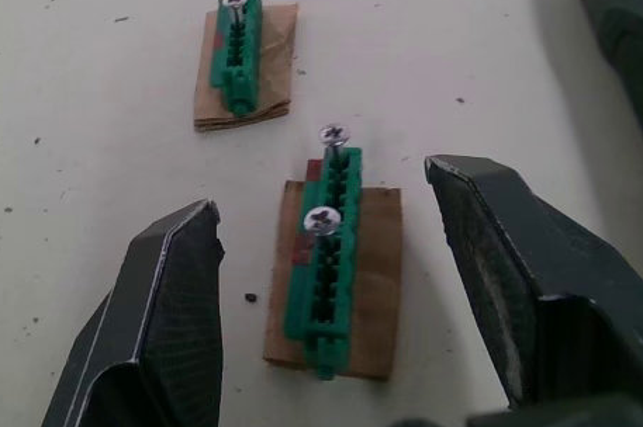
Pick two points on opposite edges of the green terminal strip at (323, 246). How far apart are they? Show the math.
Actual size: about 4.2 cm
Opposite edges: (315, 368), (330, 149)
Size in pixels = sqrt((330 - 315)^2 + (368 - 149)^2) = 220 px
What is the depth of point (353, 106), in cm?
13.9
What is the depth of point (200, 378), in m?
0.088
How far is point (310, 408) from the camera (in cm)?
9.7
